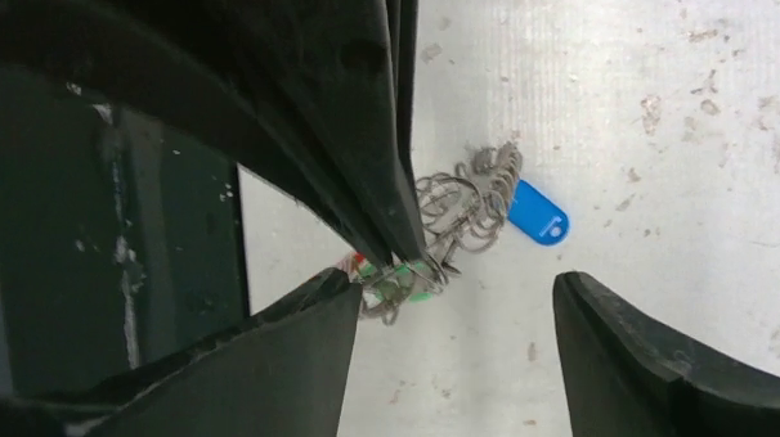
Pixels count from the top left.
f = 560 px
**Question:** Say how far the tool tip is from the blue key. (in cm) Digits only.
**Answer:** 15.5

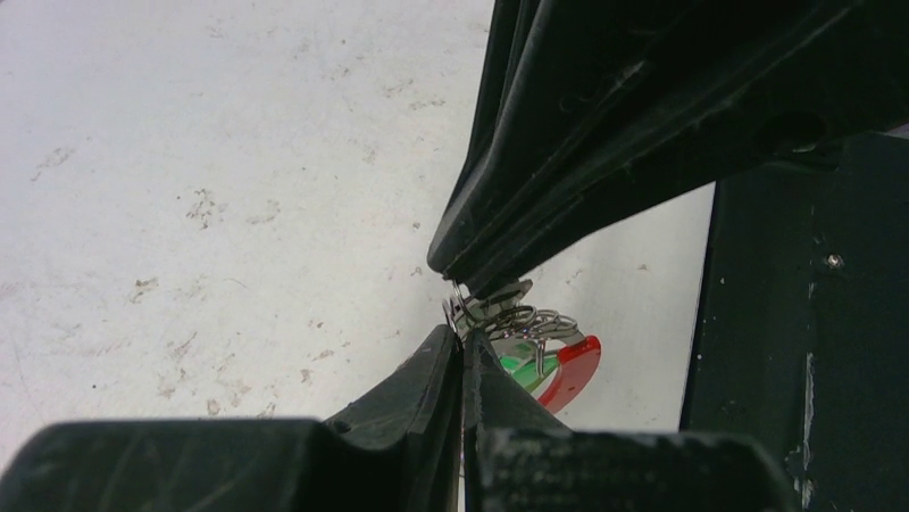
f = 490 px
**Question:** Say how far the tool tip is from the coil at x=535, y=325. (in cm) Digits only.
**Answer:** 3.1

